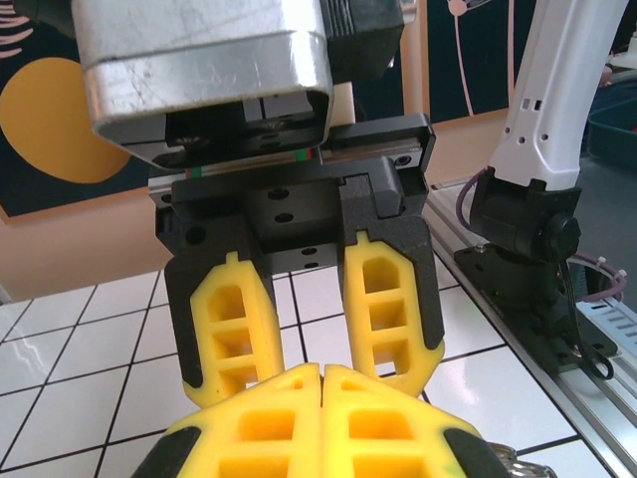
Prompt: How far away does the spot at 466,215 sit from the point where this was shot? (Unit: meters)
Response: 0.509

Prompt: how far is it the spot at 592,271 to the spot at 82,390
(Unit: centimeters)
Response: 58.6

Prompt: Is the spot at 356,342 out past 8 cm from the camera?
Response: yes

